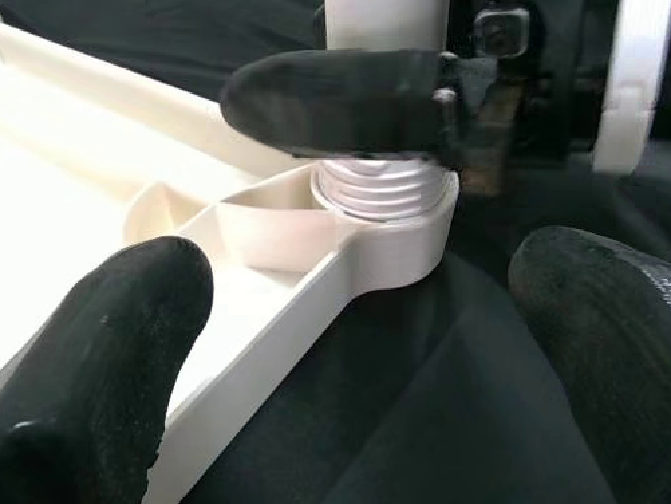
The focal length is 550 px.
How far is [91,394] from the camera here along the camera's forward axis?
0.196 ft

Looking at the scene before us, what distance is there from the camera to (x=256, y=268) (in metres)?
0.195

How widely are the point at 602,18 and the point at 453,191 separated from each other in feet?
0.244

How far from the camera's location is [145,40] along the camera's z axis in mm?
310

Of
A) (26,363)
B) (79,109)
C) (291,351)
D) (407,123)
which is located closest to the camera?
(26,363)

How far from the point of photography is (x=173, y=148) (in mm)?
236

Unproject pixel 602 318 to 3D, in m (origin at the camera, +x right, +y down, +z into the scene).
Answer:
(0.036, 0.009, 0.074)

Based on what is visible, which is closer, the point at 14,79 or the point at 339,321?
the point at 339,321

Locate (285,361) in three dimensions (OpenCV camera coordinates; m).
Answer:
(-0.015, 0.033, 0.167)

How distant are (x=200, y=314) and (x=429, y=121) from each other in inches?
2.66

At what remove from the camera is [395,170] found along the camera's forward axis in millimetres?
160

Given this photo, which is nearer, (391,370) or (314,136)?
(314,136)

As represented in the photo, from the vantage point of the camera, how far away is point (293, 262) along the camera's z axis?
0.624 feet

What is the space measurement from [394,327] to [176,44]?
0.222 meters

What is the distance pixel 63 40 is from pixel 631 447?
0.343 metres

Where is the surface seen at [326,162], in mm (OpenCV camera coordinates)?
(-3, -29, 172)

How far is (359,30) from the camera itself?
144 mm

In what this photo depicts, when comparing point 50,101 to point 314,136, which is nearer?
point 314,136

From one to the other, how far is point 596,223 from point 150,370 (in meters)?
0.189

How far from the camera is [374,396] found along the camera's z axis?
16.7cm

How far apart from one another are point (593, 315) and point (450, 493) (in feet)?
0.292

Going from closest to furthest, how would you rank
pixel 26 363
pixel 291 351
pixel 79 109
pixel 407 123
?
pixel 26 363 → pixel 407 123 → pixel 291 351 → pixel 79 109

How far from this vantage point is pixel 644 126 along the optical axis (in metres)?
0.119
